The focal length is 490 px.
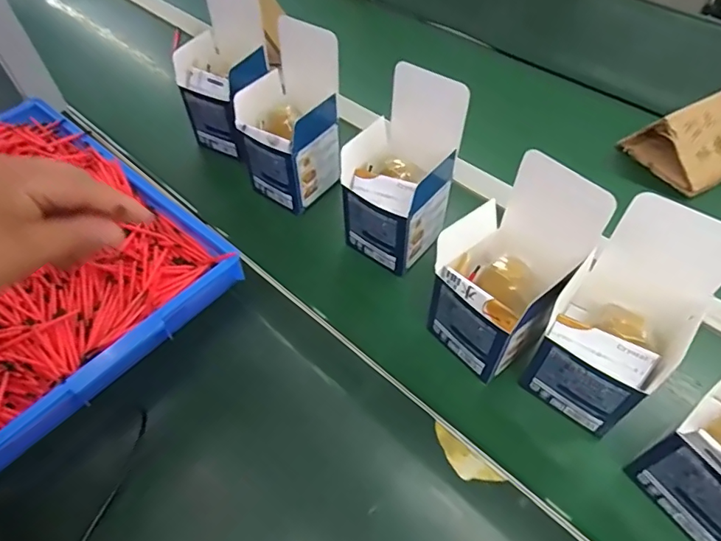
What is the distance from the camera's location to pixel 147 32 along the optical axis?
106.4cm

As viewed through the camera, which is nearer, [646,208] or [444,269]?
[646,208]

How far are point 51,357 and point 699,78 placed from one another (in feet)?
3.239

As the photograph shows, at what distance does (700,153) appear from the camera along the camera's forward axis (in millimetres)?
576

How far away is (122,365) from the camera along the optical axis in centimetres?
44.2

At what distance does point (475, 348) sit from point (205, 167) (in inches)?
19.11

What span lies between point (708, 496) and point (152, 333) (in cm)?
45.3

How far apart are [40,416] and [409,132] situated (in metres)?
0.412

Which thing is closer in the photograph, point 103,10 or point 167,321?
point 167,321

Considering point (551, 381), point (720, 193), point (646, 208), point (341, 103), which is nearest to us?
point (646, 208)

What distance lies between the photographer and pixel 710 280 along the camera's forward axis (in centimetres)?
34.7

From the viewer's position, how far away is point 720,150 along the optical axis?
0.580 meters

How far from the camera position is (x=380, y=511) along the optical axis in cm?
39.4

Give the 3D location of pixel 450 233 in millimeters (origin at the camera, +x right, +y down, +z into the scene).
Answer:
(77, -32, 420)

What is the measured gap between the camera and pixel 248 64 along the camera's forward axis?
587 mm

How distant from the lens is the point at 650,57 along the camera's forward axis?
82.7cm

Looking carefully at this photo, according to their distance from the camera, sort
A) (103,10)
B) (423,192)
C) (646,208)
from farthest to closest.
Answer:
1. (103,10)
2. (423,192)
3. (646,208)

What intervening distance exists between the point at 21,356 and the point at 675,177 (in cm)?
73.2

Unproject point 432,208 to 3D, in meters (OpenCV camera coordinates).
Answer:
(0.074, -0.063, 0.504)

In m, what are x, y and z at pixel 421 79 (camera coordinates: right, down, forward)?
(0.056, -0.175, 0.450)

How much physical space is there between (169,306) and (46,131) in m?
0.345

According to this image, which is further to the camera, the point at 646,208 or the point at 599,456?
the point at 599,456

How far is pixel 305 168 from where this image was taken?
0.551 m
